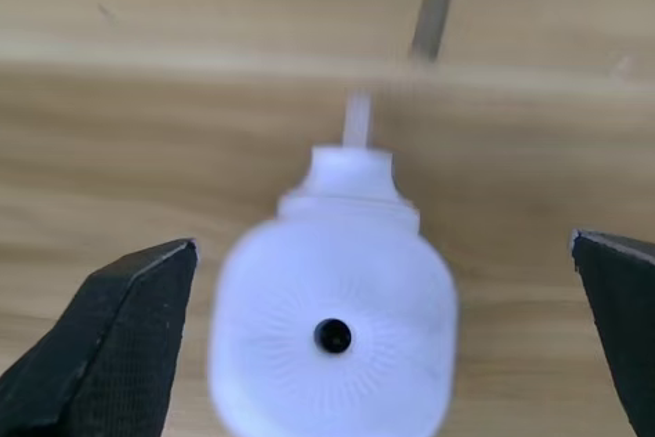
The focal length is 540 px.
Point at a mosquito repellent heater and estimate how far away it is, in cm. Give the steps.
Position in the image: (333, 347)
Edge pixels: (221, 271), (456, 291)
Apparent size = sqrt((456 - 221)**2 + (291 - 271)**2) = 236 px
Real size ~ 5.4 cm
Distance from the camera = focal length * real size / apparent size = 540 * 5.4 / 236 = 12.4 cm
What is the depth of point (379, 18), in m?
0.172
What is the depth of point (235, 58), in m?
0.173
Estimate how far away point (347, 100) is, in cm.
16.9
